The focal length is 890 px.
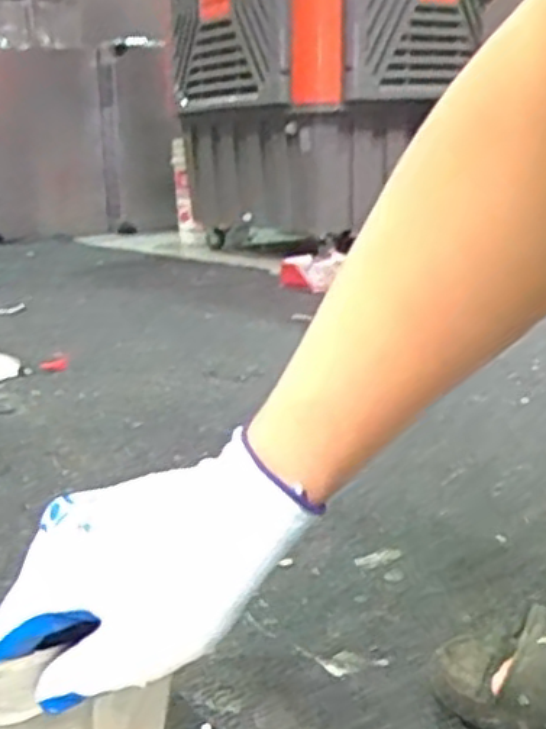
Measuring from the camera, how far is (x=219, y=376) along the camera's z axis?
1322 mm

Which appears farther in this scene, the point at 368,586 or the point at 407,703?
the point at 368,586

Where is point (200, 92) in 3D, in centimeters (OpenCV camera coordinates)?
(-19.6, -72.3, 240.4)

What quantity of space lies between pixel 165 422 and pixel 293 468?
74.7 centimetres

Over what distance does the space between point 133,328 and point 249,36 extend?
1.02 meters

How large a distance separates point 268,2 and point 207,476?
2.08 metres

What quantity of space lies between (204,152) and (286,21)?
16.20 inches

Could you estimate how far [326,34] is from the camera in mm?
2166

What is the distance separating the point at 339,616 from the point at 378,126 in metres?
1.86

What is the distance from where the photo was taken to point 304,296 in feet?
6.33

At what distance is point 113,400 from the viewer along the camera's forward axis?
46.61 inches

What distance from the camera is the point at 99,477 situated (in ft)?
3.12

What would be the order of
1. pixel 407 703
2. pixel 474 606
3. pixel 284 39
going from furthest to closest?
pixel 284 39 > pixel 474 606 > pixel 407 703

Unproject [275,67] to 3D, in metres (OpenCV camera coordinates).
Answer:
(0.004, -0.742, 2.279)

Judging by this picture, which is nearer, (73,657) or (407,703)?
(73,657)

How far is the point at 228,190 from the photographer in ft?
8.57

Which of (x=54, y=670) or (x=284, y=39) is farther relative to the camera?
(x=284, y=39)

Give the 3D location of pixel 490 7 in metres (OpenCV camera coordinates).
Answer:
(0.461, -0.760, 1.991)

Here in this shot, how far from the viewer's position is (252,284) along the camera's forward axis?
2.08 metres

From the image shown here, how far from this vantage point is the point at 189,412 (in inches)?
44.70

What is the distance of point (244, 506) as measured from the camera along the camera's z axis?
37.4 centimetres

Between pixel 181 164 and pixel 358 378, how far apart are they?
2.49 m

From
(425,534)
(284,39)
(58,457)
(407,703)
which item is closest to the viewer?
(407,703)
